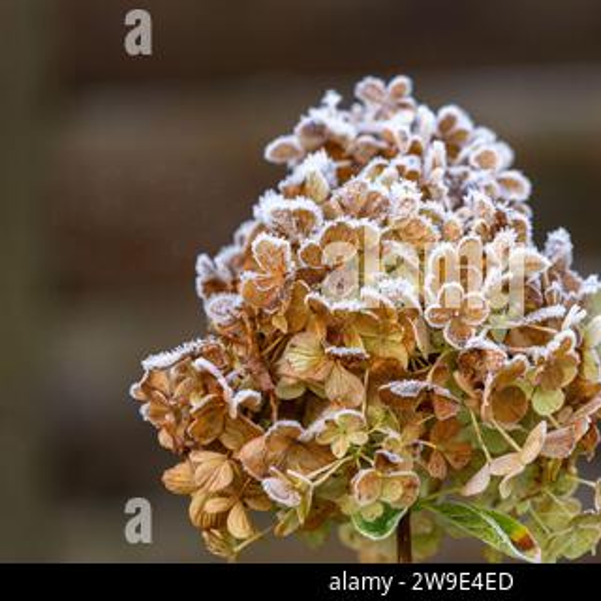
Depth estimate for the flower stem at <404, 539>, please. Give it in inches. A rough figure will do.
25 inches
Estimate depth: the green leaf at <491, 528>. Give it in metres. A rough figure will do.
0.60 metres
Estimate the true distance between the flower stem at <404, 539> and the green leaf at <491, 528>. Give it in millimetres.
39 millimetres
